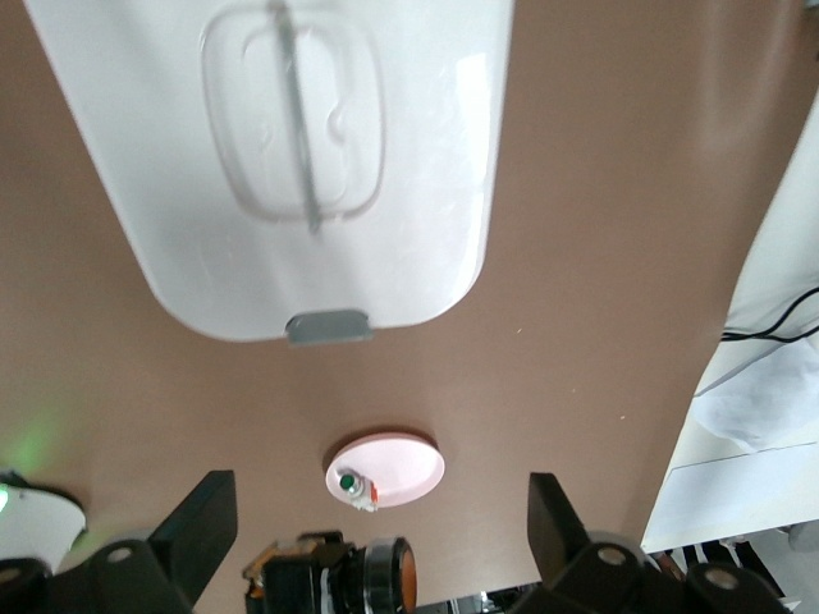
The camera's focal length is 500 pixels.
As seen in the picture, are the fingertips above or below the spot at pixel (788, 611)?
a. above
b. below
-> a. above
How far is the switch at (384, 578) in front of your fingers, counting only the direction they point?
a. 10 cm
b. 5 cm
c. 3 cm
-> a. 10 cm
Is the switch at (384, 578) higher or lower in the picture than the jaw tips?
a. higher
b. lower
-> b. lower
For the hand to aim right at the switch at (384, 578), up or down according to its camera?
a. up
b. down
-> b. down
